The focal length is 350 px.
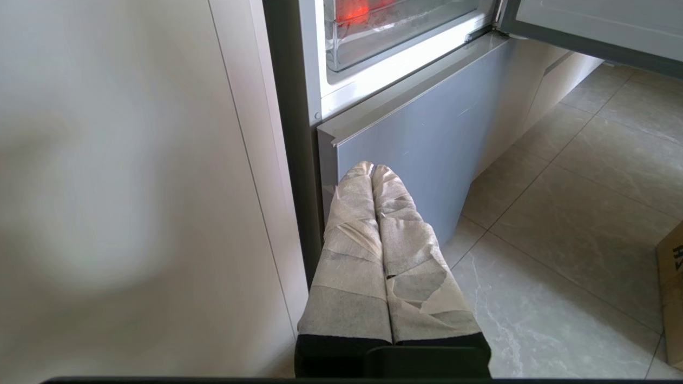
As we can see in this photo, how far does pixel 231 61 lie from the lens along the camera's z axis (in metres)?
0.423

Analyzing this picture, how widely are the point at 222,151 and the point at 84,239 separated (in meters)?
0.190

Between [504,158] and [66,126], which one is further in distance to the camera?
[504,158]

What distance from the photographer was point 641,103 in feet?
6.880

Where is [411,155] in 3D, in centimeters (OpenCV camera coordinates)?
(14.1, -7.5, 73.5)

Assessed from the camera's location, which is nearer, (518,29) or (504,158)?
(518,29)

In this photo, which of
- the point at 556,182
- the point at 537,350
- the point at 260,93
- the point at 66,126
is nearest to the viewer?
the point at 66,126

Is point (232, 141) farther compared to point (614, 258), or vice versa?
point (614, 258)

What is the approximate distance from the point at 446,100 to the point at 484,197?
0.951 m

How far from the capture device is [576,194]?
1.584 meters

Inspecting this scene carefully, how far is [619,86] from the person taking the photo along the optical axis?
7.318 ft

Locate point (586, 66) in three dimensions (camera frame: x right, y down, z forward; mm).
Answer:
(1417, -726, 2076)

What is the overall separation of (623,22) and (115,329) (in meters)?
1.001

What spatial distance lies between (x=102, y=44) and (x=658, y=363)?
5.105ft

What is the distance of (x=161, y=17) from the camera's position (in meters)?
0.343

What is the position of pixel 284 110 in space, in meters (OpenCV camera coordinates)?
(-0.090, -0.128, 0.561)

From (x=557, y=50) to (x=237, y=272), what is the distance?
4.913 ft

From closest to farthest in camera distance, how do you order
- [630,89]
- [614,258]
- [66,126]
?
1. [66,126]
2. [614,258]
3. [630,89]

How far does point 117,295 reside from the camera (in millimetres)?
484

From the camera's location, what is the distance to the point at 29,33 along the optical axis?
0.283 m

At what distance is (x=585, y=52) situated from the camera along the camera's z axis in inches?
28.29

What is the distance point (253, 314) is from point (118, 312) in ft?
1.014

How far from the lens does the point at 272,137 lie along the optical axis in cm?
54.0
